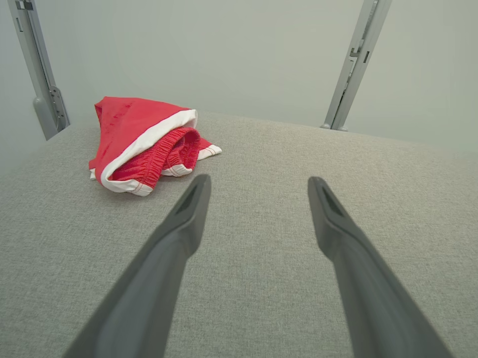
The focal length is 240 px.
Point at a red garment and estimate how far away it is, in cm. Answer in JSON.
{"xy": [153, 145], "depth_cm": 29.4}
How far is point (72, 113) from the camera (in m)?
0.88
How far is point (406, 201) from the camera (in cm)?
34.4
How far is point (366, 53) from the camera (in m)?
0.76
